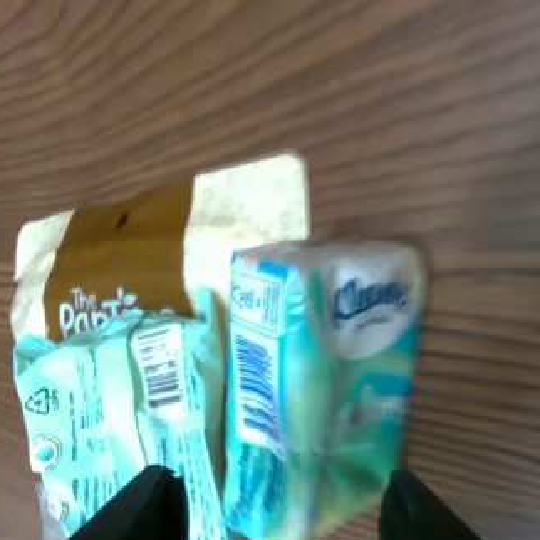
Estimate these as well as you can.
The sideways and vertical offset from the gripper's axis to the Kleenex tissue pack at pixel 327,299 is 1.2 cm to the right and 2.2 cm up.
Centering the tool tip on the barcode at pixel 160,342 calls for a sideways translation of 3.6 cm to the left.
